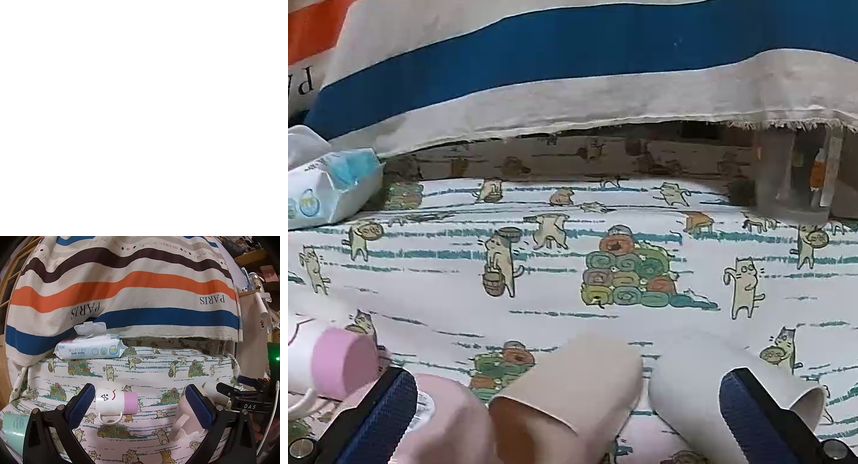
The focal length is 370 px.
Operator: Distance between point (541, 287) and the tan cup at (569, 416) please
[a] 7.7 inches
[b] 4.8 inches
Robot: b
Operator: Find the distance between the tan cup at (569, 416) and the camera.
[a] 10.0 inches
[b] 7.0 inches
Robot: b
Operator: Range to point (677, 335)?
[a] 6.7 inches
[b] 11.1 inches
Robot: b
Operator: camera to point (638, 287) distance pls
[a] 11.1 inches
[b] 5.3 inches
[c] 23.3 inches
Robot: a
